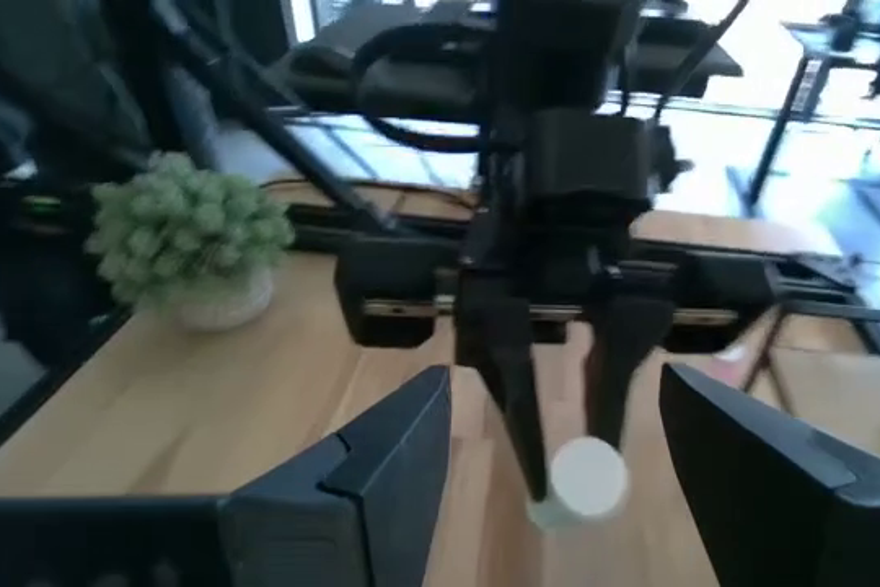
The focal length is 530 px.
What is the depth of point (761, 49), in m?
2.50
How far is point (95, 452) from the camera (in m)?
0.39
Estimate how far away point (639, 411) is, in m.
0.45
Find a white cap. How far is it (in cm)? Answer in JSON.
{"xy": [589, 467], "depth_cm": 17.6}
